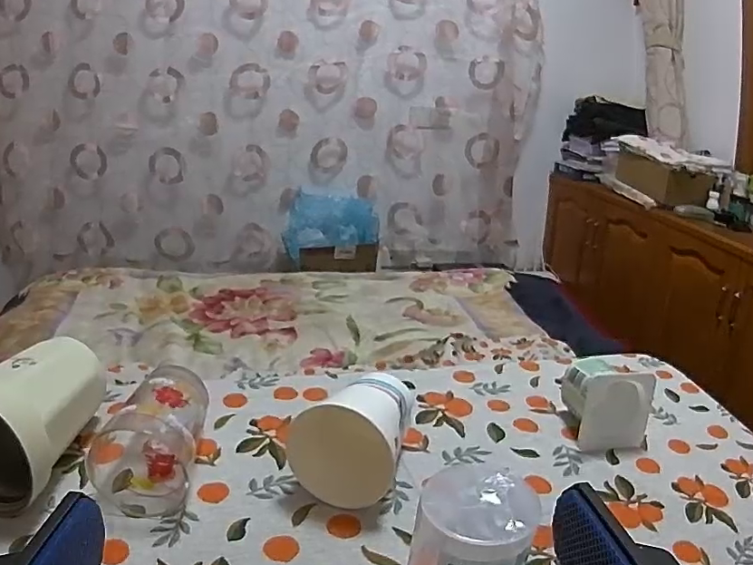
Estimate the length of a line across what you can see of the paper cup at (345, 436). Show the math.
Actual size ≈ 6.9 cm
Endpoints: (290, 422), (400, 451)
Size in the image = √((400 − 290)² + (451 − 422)²) = 114 px
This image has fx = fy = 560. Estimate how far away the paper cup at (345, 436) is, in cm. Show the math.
Distance from the camera = focal length × actual size ÷ size in the image = 560 × 6.9 ÷ 114 = 33.9 cm
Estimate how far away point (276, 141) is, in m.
2.106
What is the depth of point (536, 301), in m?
1.446
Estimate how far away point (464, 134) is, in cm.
213.9
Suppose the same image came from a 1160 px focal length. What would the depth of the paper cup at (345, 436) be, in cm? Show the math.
Distance from the camera = focal length × actual size ÷ size in the image = 1160 × 6.9 ÷ 114 = 70.2 cm
